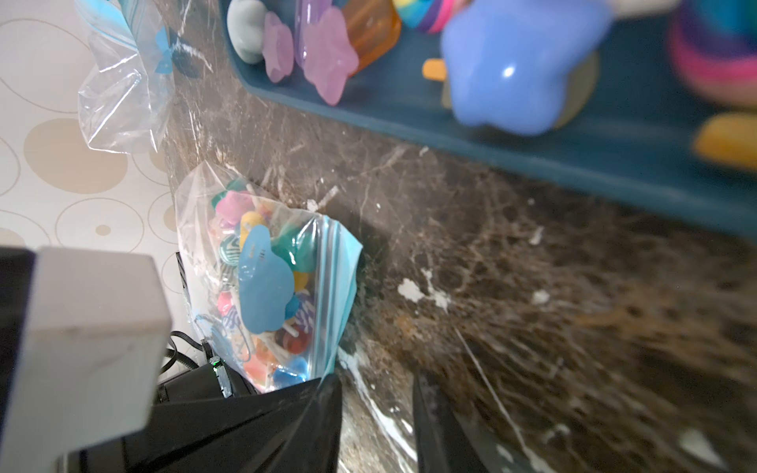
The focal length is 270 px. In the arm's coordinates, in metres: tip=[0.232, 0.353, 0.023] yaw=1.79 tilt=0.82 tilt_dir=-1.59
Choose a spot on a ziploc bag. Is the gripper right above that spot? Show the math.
Ziploc bag: pixel (269, 258)
Spot straight below the gripper: (401, 367)
Error right in the image ≈ -0.063 m
Error up in the image ≈ 0.030 m
Image right, in the arm's axes = (cos(yaw), sin(yaw)) = (cos(1.79), sin(1.79)) = (-0.217, 0.976)
Image up, in the arm's axes = (-sin(yaw), cos(yaw)) = (-0.976, -0.217)
Move = error right × image right + error up × image up = -0.063 × (-0.217, 0.976) + 0.030 × (-0.976, -0.217) = (-0.016, -0.068) m
New position = tip + move = (0.232, 0.353) + (-0.016, -0.068) = (0.216, 0.285) m
Length of the move = √((-0.016)² + (-0.068)²) = 0.070 m
Lined up (within 0.02 m)? 0.070 ≥ 0.02, so no
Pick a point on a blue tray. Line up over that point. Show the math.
Blue tray: pixel (619, 155)
Spot straight below the gripper: (401, 367)
Error right in the image ≈ 0.050 m
Error up in the image ≈ 0.075 m
Image right, in the arm's axes = (cos(yaw), sin(yaw)) = (cos(1.79), sin(1.79)) = (-0.217, 0.976)
Image up, in the arm's axes = (-sin(yaw), cos(yaw)) = (-0.976, -0.217)
Move = error right × image right + error up × image up = 0.050 × (-0.217, 0.976) + 0.075 × (-0.976, -0.217) = (-0.084, 0.033) m
New position = tip + move = (0.232, 0.353) + (-0.084, 0.033) = (0.148, 0.386) m
Length of the move = √((-0.084)² + 0.033²) = 0.090 m
Lined up already (within 0.02 m)? 0.090 ≥ 0.02, so no
